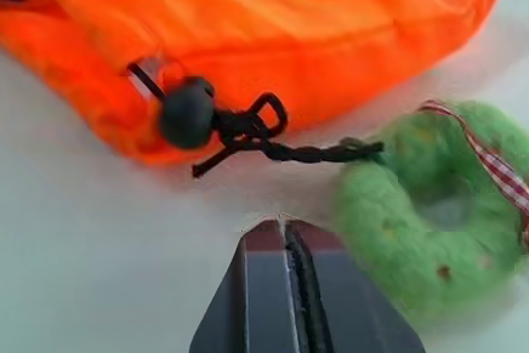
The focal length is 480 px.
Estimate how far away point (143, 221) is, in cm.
13.8
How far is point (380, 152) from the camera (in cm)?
14.3
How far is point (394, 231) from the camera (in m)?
0.12
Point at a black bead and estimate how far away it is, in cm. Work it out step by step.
Location: (187, 106)
Opposite edges: (186, 79), (186, 149)
Apparent size = 149 - 79 = 70 px
Real size ≈ 1.9 cm
Depth = focal length · real size / apparent size = 480 · 1.9 / 70 = 13.0 cm
